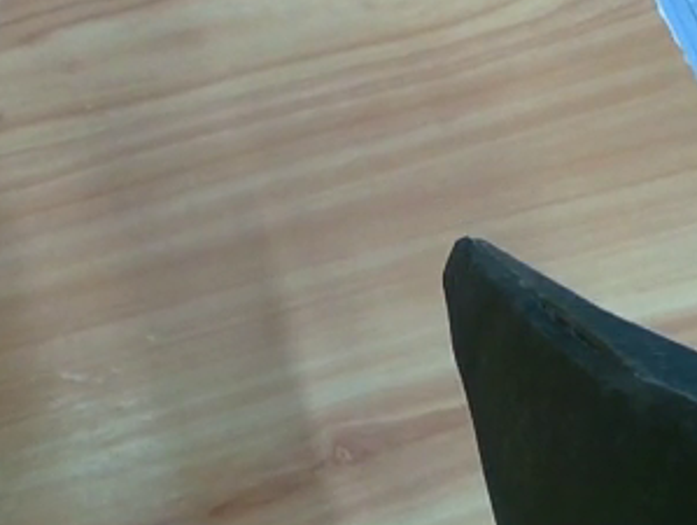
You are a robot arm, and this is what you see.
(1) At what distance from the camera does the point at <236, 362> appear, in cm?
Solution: 21.9 centimetres
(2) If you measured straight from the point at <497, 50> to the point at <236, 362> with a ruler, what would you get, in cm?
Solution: 12.0 centimetres
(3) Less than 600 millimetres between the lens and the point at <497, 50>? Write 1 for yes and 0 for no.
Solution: 1
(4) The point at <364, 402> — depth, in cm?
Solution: 22.8 centimetres
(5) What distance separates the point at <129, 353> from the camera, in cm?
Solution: 21.0 centimetres
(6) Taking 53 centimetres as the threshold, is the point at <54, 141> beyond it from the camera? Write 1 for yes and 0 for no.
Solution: 0
